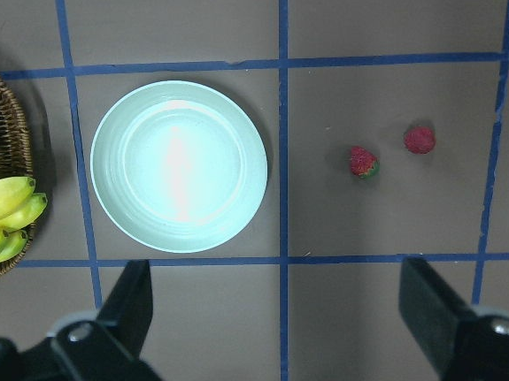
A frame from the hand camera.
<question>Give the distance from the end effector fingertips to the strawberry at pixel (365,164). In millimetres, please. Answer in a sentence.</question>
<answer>Right now, the strawberry at pixel (365,164) is 315 mm from the gripper tips.</answer>
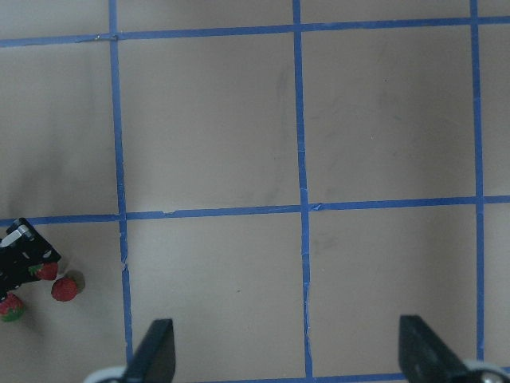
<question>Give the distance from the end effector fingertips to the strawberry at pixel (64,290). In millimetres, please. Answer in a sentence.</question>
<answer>Right now, the strawberry at pixel (64,290) is 415 mm from the gripper tips.</answer>
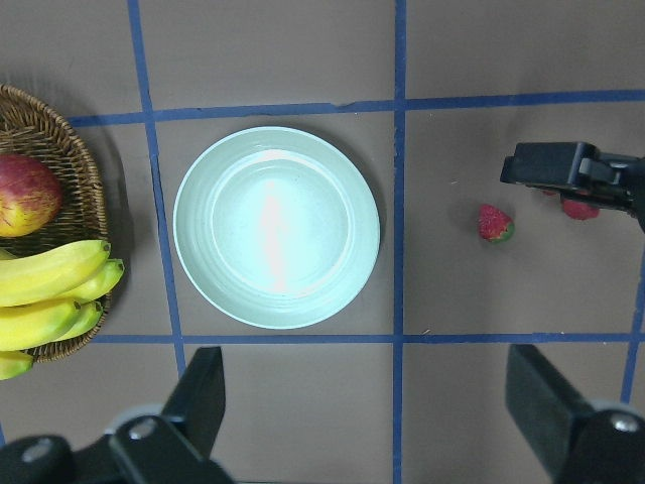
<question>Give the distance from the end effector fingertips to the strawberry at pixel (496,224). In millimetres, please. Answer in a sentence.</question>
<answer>Right now, the strawberry at pixel (496,224) is 308 mm from the gripper tips.</answer>
